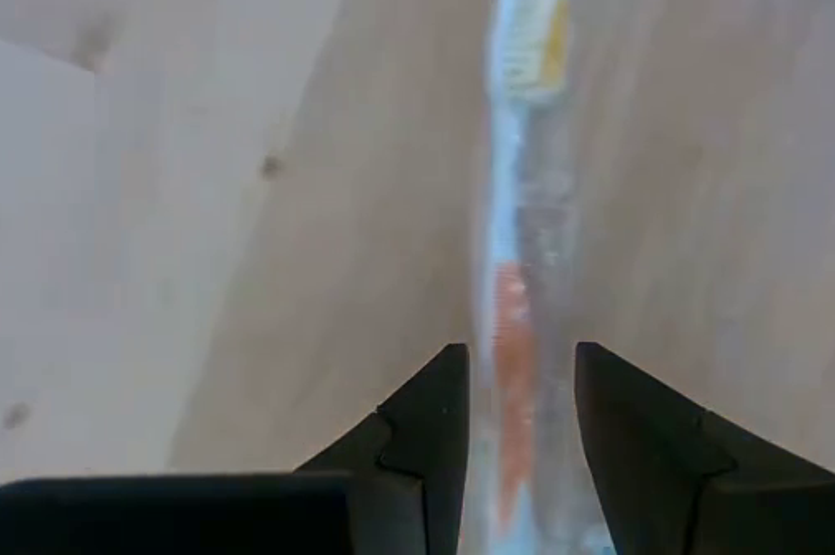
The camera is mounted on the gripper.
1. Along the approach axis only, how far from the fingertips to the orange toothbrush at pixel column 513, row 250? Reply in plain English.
Projected onto the approach axis, the distance from the fingertips to the orange toothbrush at pixel column 513, row 250 comes to 2.4 cm.
